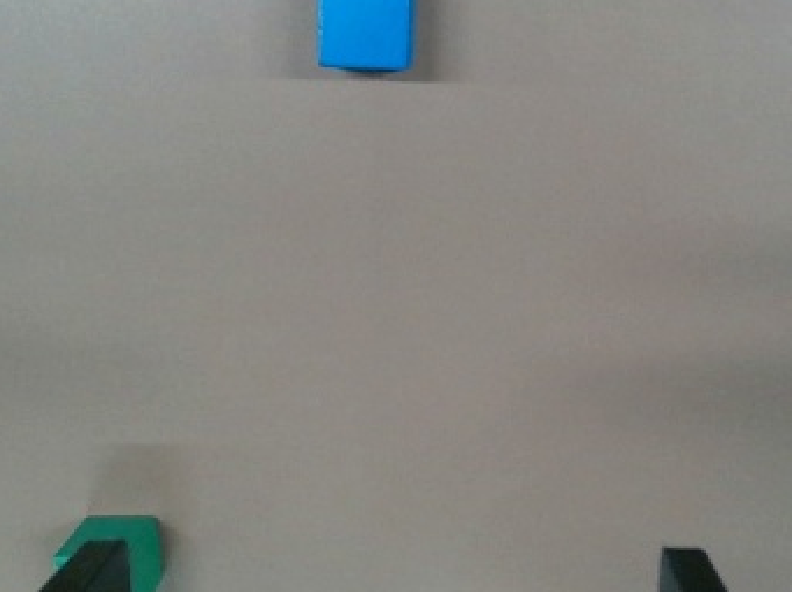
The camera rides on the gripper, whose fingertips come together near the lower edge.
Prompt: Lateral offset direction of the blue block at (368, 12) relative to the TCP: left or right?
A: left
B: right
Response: A

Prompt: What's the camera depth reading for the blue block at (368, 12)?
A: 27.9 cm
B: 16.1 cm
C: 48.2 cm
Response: C

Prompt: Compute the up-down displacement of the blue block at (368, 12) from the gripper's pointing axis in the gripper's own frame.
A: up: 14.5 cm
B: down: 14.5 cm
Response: A

